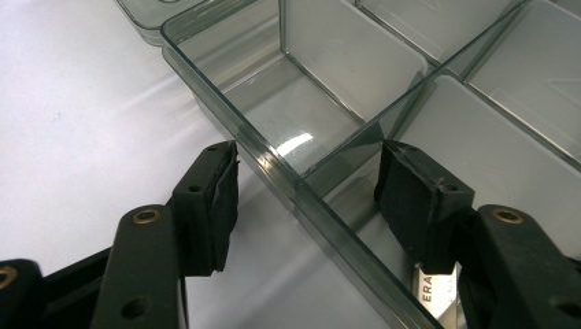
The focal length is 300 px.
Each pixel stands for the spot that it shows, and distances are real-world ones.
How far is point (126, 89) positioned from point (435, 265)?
0.135 m

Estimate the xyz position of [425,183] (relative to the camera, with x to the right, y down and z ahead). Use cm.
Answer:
(3.2, 0.4, 6.9)

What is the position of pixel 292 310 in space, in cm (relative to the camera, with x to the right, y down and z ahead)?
(0.1, 4.7, 9.4)

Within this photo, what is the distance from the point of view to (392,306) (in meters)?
0.063

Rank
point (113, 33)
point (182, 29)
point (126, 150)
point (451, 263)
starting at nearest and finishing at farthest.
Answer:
1. point (451, 263)
2. point (182, 29)
3. point (126, 150)
4. point (113, 33)

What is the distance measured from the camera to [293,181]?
0.068m

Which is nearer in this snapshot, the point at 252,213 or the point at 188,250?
the point at 188,250

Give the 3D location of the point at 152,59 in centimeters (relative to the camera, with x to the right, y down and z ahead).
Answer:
(-6.4, -4.9, 13.8)

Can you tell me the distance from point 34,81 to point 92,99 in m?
0.030

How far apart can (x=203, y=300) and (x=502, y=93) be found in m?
0.137

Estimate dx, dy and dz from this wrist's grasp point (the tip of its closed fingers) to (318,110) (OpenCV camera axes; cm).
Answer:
(0.2, -2.9, 1.2)

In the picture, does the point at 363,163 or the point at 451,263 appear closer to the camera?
the point at 451,263

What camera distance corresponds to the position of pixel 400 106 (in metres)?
0.079

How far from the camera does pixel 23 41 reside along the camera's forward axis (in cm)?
14.2

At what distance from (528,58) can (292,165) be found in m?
0.092

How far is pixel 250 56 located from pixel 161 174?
0.065 m

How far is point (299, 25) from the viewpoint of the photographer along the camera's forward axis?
11.5 centimetres

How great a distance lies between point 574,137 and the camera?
0.108 meters

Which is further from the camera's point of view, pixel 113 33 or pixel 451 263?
pixel 113 33

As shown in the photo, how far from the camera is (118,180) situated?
113 mm

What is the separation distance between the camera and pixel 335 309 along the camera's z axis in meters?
0.094

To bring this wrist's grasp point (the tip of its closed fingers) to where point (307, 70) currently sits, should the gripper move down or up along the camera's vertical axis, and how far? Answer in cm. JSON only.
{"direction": "up", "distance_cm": 4.8}

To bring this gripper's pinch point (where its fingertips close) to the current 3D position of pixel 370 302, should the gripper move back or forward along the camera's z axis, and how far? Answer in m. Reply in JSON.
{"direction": "back", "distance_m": 0.019}

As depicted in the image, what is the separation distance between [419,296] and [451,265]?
0.025m

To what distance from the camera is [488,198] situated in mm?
89

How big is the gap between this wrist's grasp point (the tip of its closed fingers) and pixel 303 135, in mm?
20

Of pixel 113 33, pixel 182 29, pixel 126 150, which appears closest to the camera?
pixel 182 29
